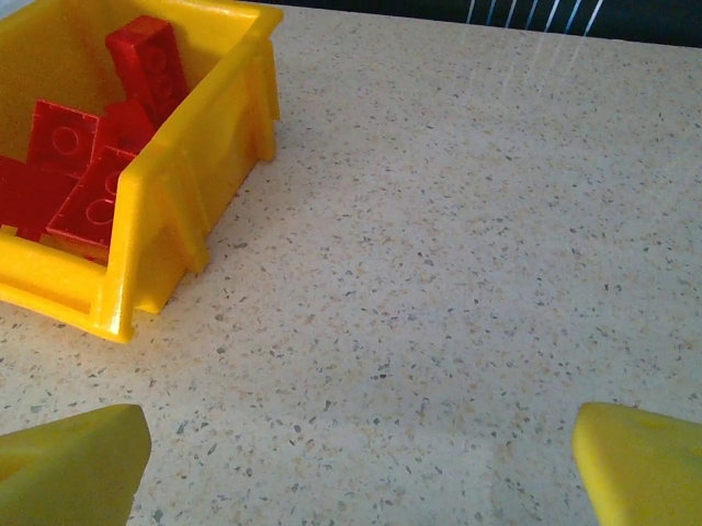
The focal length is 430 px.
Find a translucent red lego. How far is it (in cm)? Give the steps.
Position in the image: (143, 48)
Opposite edges: (122, 80), (179, 58)
Apparent size = sqrt((179 - 122)^2 + (80 - 58)^2) = 61 px
True size ≈ 3.5 cm
Distance = focal length * true size / apparent size = 430 * 3.5 / 61 = 24.7 cm
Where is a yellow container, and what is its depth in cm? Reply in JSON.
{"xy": [177, 189], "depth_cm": 17.2}
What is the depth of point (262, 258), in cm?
22.8
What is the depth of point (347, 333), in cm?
20.4
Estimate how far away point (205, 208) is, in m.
0.21
